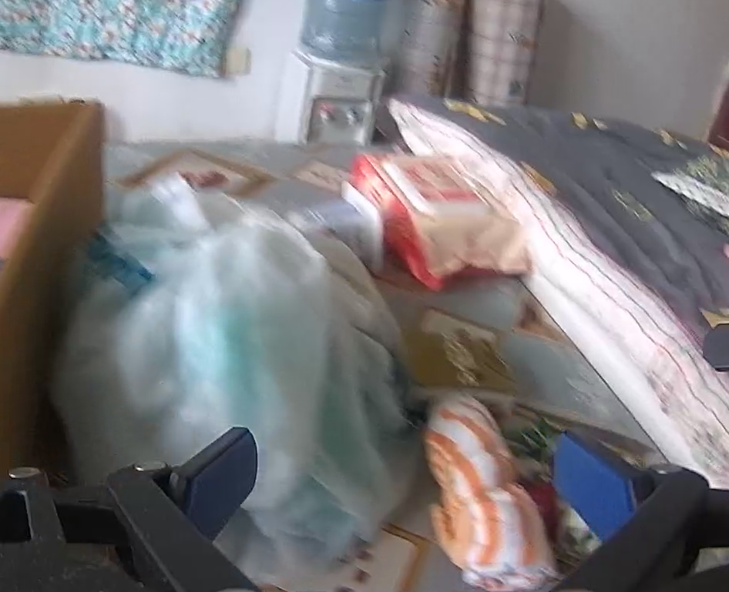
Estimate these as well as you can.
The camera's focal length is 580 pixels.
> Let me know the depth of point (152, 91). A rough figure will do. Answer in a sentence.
The range from the camera to point (152, 91) is 167 centimetres.
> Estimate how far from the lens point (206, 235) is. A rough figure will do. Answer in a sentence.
From the lens, point (206, 235) is about 28 centimetres away.
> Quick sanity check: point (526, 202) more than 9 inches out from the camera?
yep
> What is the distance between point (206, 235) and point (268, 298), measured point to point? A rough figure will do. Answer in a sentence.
A straight line from point (206, 235) to point (268, 298) would be 6 centimetres long.
